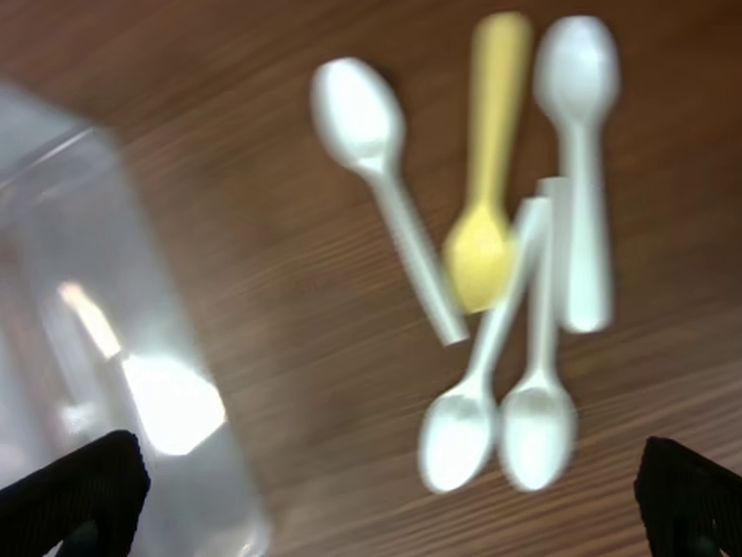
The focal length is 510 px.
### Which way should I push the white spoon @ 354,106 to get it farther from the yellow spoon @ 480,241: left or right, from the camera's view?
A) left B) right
A

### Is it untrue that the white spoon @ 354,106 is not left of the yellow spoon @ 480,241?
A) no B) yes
B

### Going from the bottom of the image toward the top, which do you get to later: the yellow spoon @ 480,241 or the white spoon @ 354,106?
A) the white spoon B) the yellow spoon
A

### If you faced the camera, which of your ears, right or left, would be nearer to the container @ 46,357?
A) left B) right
B

